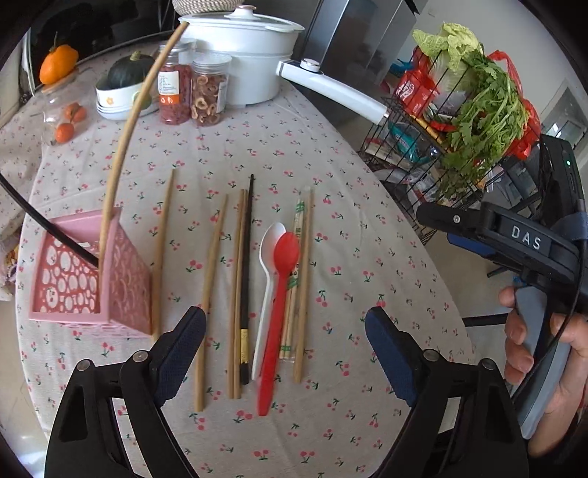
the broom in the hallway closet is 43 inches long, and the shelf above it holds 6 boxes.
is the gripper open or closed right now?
the gripper is open.

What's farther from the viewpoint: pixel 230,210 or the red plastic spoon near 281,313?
Pixel 230,210.

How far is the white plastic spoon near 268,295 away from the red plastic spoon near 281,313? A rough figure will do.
Looks like 2 cm.

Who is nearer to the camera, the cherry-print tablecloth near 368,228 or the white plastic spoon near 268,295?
That's the white plastic spoon.

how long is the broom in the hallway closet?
it's 43 inches long.

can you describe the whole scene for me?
chopsticks and two plastic spoons are laid out on a table with a red-and-white printed cloth, and a pink basket with more sticks in it is on the left. jars, a white lidded pot and a small pumpkin sit at the back, and a wire rack with leafy greens is off to the right. black gripper fingers reach in from the bottom, and a hand is holding a device at the right edge.

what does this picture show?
a table with a patterned cloth, laid with chopsticks and spoons beside a pink basket, with black gripper fingers in the foreground.

